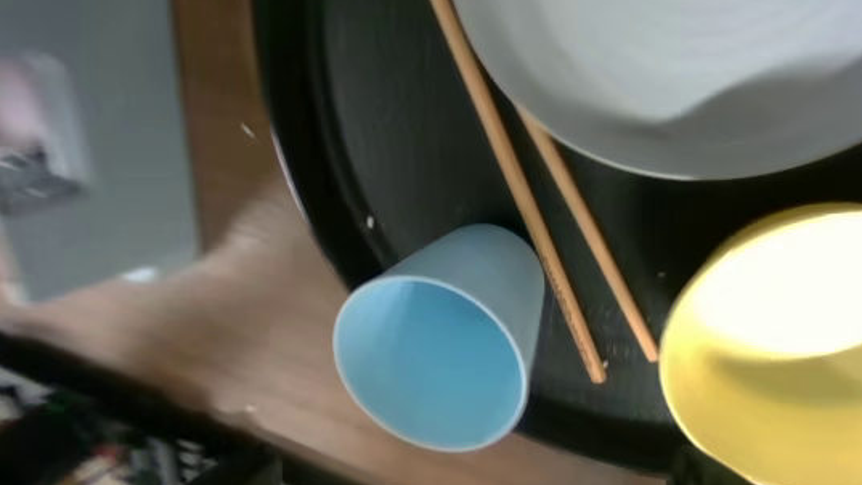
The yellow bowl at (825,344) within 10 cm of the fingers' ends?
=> No.
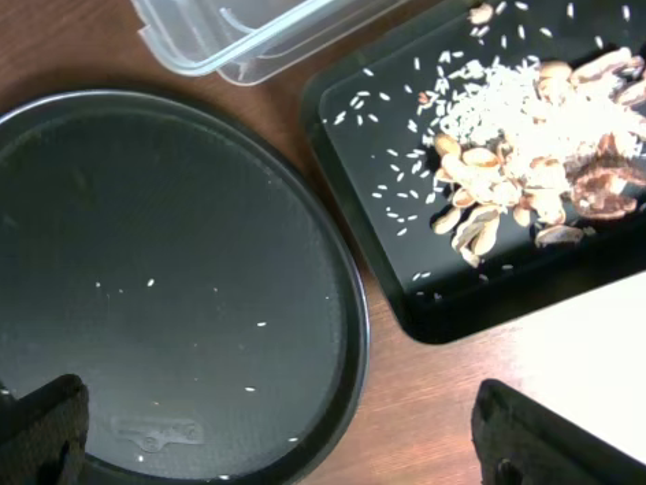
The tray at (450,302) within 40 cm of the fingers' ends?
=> Yes.
